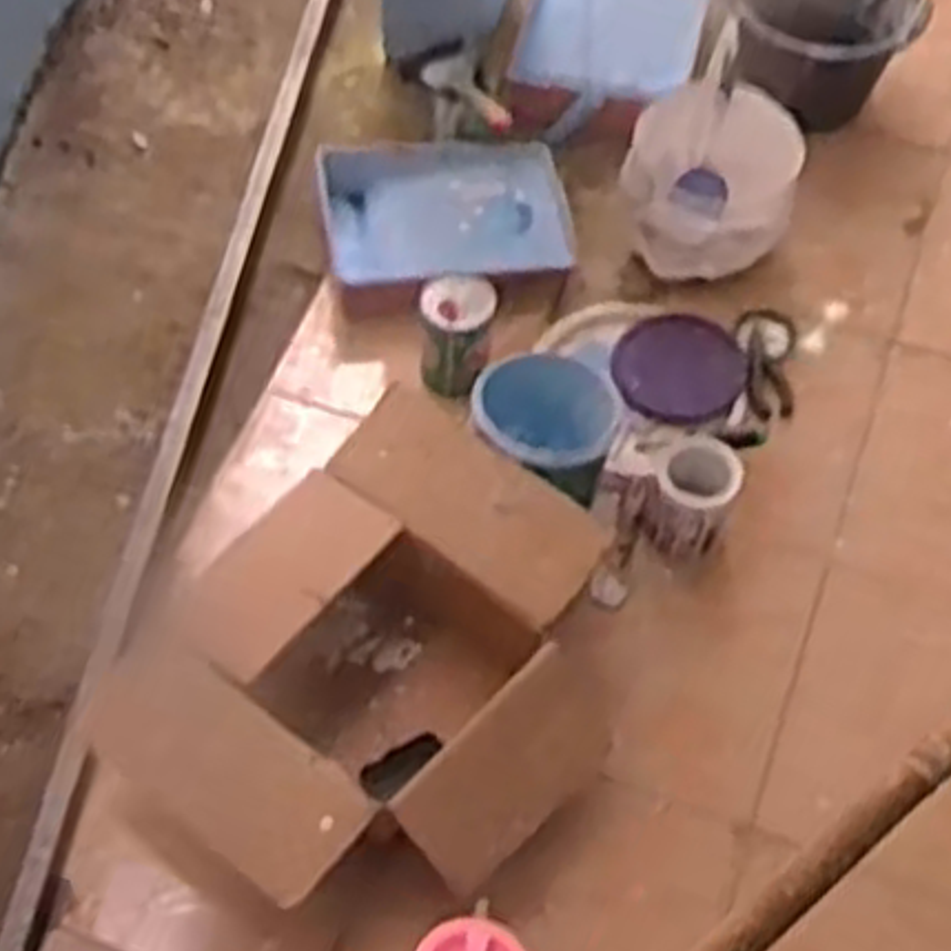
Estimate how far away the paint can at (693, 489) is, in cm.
185.2
